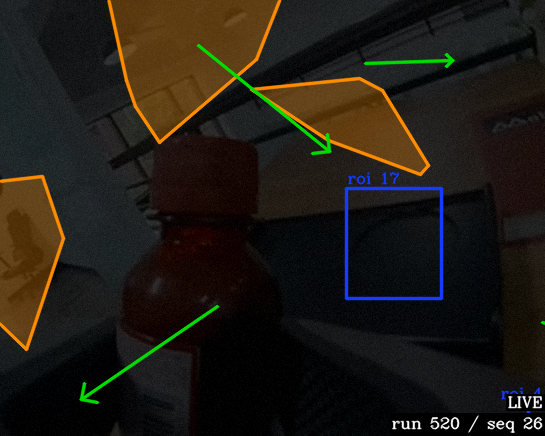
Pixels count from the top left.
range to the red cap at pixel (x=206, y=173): 8 centimetres
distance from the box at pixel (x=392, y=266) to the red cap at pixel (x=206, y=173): 20 centimetres
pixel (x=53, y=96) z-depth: 148 centimetres
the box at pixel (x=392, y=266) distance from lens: 24 centimetres
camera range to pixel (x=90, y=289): 290 centimetres
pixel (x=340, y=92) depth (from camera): 610 centimetres
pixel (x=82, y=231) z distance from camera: 222 centimetres
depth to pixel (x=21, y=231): 346 centimetres
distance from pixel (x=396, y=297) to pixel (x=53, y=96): 202 centimetres
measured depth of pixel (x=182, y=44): 444 centimetres
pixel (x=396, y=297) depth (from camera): 21 centimetres
